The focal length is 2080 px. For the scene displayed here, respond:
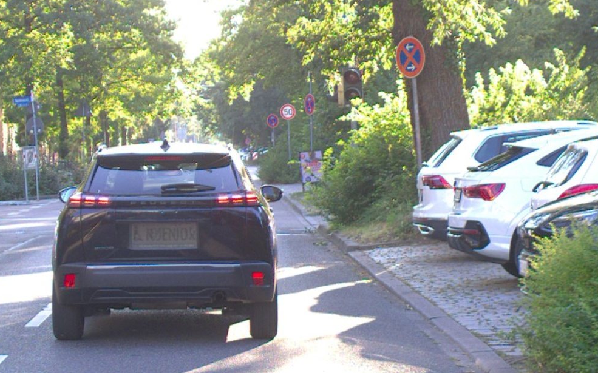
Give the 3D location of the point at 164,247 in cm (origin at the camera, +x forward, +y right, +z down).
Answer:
(1527, -98, 44)

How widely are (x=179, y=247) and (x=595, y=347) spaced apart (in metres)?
3.55

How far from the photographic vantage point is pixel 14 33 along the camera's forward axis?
70.5m

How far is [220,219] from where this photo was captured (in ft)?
50.4

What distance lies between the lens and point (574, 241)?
14476 millimetres

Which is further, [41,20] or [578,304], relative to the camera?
[41,20]

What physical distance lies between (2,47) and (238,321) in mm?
59609

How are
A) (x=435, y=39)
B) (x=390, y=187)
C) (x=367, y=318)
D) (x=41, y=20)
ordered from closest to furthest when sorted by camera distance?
(x=367, y=318) → (x=435, y=39) → (x=390, y=187) → (x=41, y=20)

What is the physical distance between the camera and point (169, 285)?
49.9 feet

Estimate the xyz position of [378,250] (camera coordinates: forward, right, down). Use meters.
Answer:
(29.27, 1.12, 0.90)

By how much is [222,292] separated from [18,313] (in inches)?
166

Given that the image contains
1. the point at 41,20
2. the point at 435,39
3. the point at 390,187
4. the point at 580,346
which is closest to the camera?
the point at 580,346

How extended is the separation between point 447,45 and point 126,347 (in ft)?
51.1

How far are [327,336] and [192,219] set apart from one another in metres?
1.92

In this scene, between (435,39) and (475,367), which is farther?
(435,39)

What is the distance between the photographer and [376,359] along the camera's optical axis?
1493 centimetres

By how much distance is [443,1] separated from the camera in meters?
26.1

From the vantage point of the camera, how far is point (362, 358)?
15.1 metres

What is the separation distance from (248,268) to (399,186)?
2001 cm

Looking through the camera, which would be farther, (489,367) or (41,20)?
(41,20)

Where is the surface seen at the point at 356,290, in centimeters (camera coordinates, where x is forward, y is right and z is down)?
(2205, 61, 109)

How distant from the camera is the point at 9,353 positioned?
15.3 meters

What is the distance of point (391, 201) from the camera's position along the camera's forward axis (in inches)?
1394
